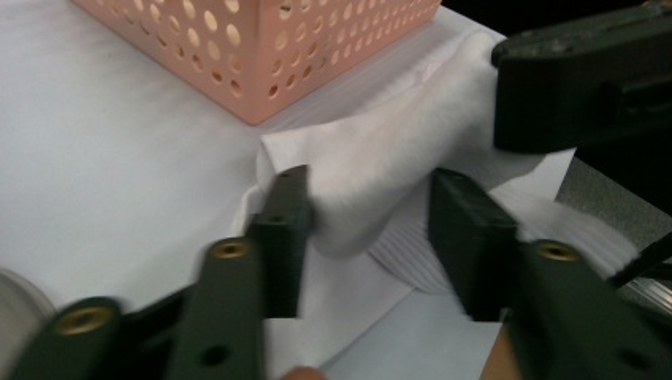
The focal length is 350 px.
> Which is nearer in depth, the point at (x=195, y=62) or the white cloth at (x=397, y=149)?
the white cloth at (x=397, y=149)
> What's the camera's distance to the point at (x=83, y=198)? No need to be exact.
approx. 0.15 meters
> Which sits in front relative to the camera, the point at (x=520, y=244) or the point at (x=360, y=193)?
the point at (x=520, y=244)
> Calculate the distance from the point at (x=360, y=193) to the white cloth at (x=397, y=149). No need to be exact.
approx. 0.02 meters
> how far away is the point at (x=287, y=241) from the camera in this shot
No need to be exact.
approx. 0.08 meters
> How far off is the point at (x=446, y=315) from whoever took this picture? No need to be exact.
approx. 0.15 meters
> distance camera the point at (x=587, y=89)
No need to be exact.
approx. 0.06 meters
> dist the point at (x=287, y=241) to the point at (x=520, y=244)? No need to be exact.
approx. 0.05 meters
